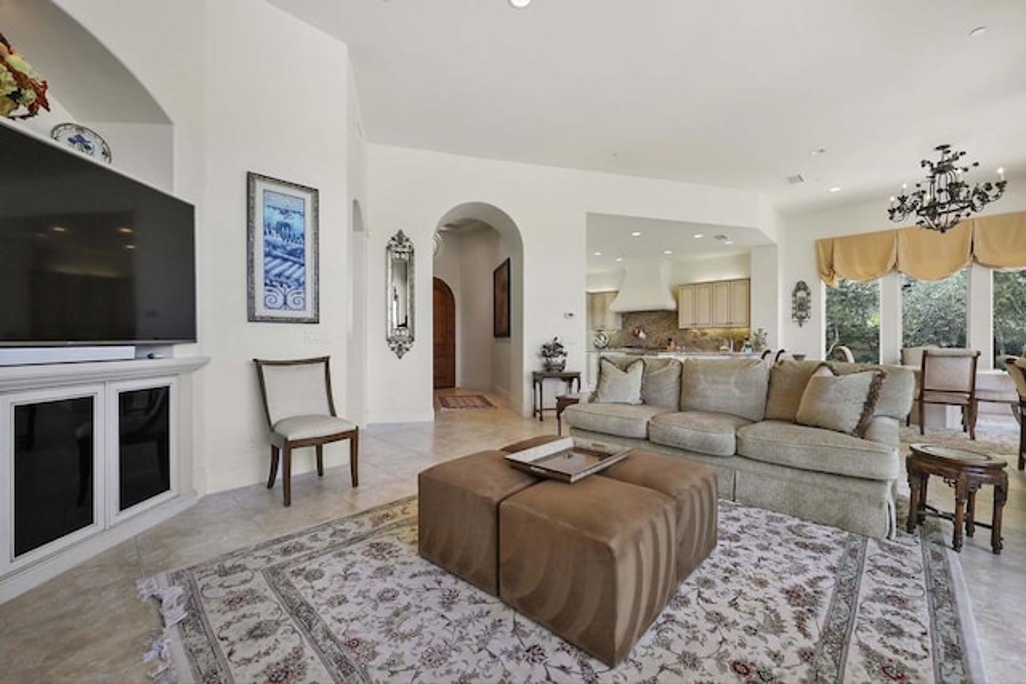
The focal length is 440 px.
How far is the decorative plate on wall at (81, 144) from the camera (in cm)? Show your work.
Opposite edges: (51, 130), (112, 156)
Real size ≈ 36.4 cm
Size in pixels = √((112 - 51)² + (156 - 130)²) = 66 px
Depth = focal length × real size / size in pixels = 440 × 36.4 / 66 = 242.7 cm
